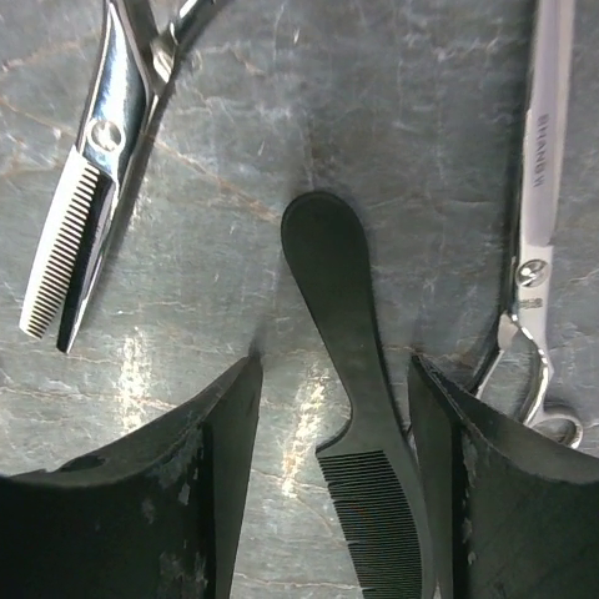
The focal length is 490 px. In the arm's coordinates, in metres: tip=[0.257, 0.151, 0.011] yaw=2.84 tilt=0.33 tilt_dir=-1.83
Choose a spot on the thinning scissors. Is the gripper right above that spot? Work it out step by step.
Thinning scissors: pixel (95, 201)
Going straight down, the gripper lands at: (334, 363)
Gap right in the picture ≈ -0.059 m
Gap up in the picture ≈ 0.054 m
Picture right, in the arm's axes = (cos(yaw), sin(yaw)) = (cos(2.84), sin(2.84)) = (-0.955, 0.297)
Picture up, in the arm's axes = (-sin(yaw), cos(yaw)) = (-0.297, -0.955)
Move = gap right · picture right + gap up · picture up = -0.059 · (-0.955, 0.297) + 0.054 · (-0.297, -0.955) = (0.040, -0.069) m
New position = tip + move = (0.257, 0.151) + (0.040, -0.069) = (0.297, 0.082) m
Distance to move = √(0.040² + (-0.069)²) = 0.080 m
Lined up (within 0.02 m)? 0.080 ≥ 0.02, so no
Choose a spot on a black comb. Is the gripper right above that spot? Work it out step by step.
Black comb: pixel (332, 287)
Going straight down, the gripper lands at: (334, 363)
Gap right in the picture ≈ 0.000 m
Gap up in the picture ≈ 0.028 m
Picture right, in the arm's axes = (cos(yaw), sin(yaw)) = (cos(2.84), sin(2.84)) = (-0.955, 0.297)
Picture up, in the arm's axes = (-sin(yaw), cos(yaw)) = (-0.297, -0.955)
Move = gap right · picture right + gap up · picture up = 0.000 · (-0.955, 0.297) + 0.028 · (-0.297, -0.955) = (-0.008, -0.027) m
New position = tip + move = (0.257, 0.151) + (-0.008, -0.027) = (0.249, 0.124) m
Distance to move = √((-0.008)² + (-0.027)²) = 0.028 m
Lined up (within 0.02 m)? 0.028 ≥ 0.02, so no
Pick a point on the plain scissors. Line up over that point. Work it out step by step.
Plain scissors: pixel (542, 187)
Going straight down, the gripper lands at: (334, 363)
Gap right in the picture ≈ 0.050 m
Gap up in the picture ≈ 0.058 m
Picture right, in the arm's axes = (cos(yaw), sin(yaw)) = (cos(2.84), sin(2.84)) = (-0.955, 0.297)
Picture up, in the arm's axes = (-sin(yaw), cos(yaw)) = (-0.297, -0.955)
Move = gap right · picture right + gap up · picture up = 0.050 · (-0.955, 0.297) + 0.058 · (-0.297, -0.955) = (-0.065, -0.041) m
New position = tip + move = (0.257, 0.151) + (-0.065, -0.041) = (0.192, 0.110) m
Distance to move = √((-0.065)² + (-0.041)²) = 0.077 m
Already lined up (within 0.02 m)? 0.077 ≥ 0.02, so no
